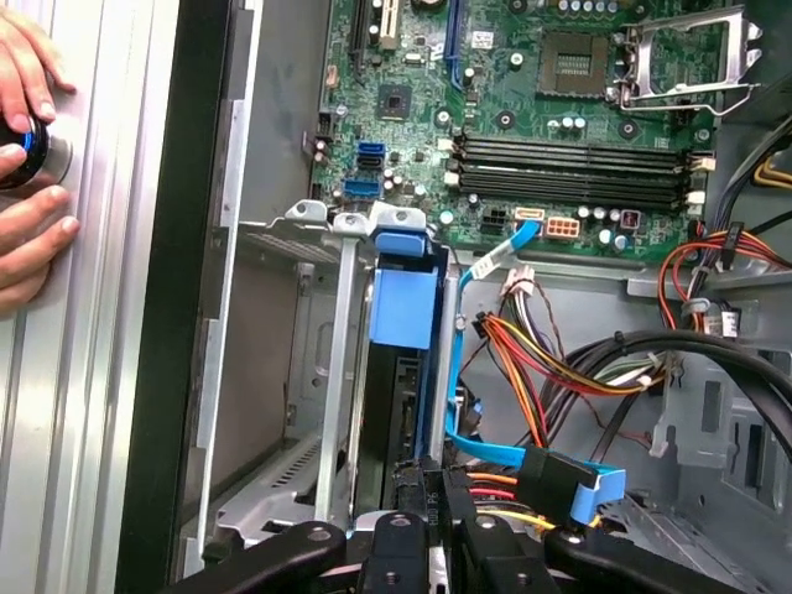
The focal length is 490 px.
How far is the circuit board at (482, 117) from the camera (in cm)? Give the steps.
Actual span ~ 24.8 cm
Endpoints: (322, 106), (712, 133)
Span in pixels = sqrt((712 - 322)**2 + (133 - 106)**2) = 391 px
Depth = focal length * actual span / span in pixels = 490 * 24.8 / 391 = 31.1 cm
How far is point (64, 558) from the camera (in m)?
0.356
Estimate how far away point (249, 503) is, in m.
0.203
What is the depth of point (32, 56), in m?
0.340
